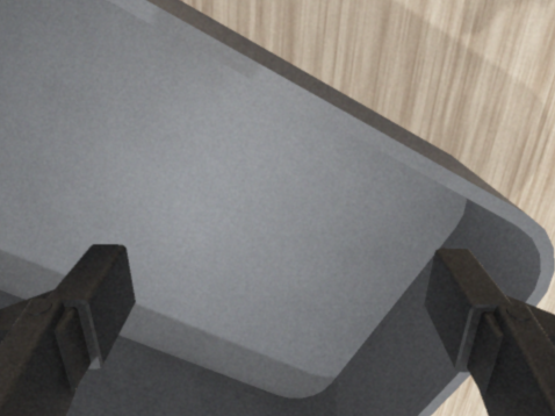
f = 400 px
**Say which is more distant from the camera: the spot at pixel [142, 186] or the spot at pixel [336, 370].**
the spot at pixel [336, 370]

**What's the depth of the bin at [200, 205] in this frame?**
about 24.4 cm

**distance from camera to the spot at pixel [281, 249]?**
about 25.6 cm

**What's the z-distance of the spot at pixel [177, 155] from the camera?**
about 23.0 cm

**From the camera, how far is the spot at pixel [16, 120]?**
about 22.2 cm

